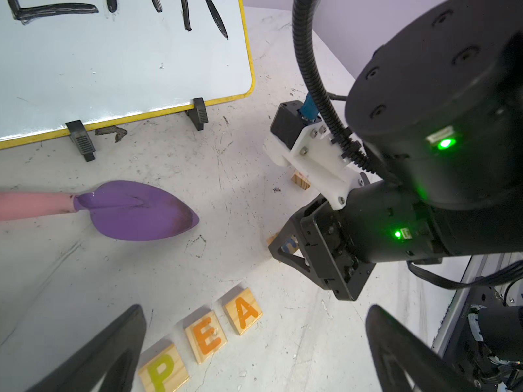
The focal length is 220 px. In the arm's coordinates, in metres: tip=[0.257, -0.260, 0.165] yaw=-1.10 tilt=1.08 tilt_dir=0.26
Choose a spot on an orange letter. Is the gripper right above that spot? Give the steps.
Orange letter: at (201, 335)
Where the gripper would land: (206, 332)
Offset right in the image ≈ -0.004 m
Offset up in the image ≈ -0.003 m
Image right, in the arm's axes = (cos(yaw), sin(yaw)) = (cos(-1.10), sin(-1.10)) = (0.454, -0.891)
Image up, in the arm's axes = (-sin(yaw), cos(yaw)) = (0.891, 0.454)
Move = offset right * image right + offset up * image up = -0.004 * (0.454, -0.891) + (-0.003) * (0.891, 0.454) = (-0.004, 0.002) m
Goal = tip + move = (0.257, -0.260) + (-0.004, 0.002) = (0.253, -0.258) m
Distance to move = sqrt((-0.004)^2 + 0.002^2) = 0.004 m
Lined up (within 0.02 m)? 0.004 < 0.02, so yes
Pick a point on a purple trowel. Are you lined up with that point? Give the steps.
Purple trowel: at (136, 211)
Where the gripper would land: (206, 332)
Offset right in the image ≈ -0.082 m
Offset up in the image ≈ 0.093 m
Image right, in the arm's axes = (cos(yaw), sin(yaw)) = (cos(-1.10), sin(-1.10)) = (0.454, -0.891)
Image up, in the arm's axes = (-sin(yaw), cos(yaw)) = (0.891, 0.454)
Move = offset right * image right + offset up * image up = -0.082 * (0.454, -0.891) + 0.093 * (0.891, 0.454) = (0.046, 0.115) m
Goal = tip + move = (0.257, -0.260) + (0.046, 0.115) = (0.303, -0.145) m
Distance to move = sqrt(0.046^2 + 0.115^2) = 0.124 m
Lined up (within 0.02 m)? 0.124 >= 0.02, so no
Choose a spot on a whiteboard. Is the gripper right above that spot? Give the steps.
Whiteboard: at (94, 68)
Where the gripper would land: (206, 332)
Offset right in the image ≈ -0.152 m
Offset up in the image ≈ 0.218 m
Image right, in the arm's axes = (cos(yaw), sin(yaw)) = (cos(-1.10), sin(-1.10)) = (0.454, -0.891)
Image up, in the arm's axes = (-sin(yaw), cos(yaw)) = (0.891, 0.454)
Move = offset right * image right + offset up * image up = -0.152 * (0.454, -0.891) + 0.218 * (0.891, 0.454) = (0.125, 0.234) m
Goal = tip + move = (0.257, -0.260) + (0.125, 0.234) = (0.382, -0.026) m
Distance to move = sqrt(0.125^2 + 0.234^2) = 0.265 m
Lined up (within 0.02 m)? 0.265 >= 0.02, so no
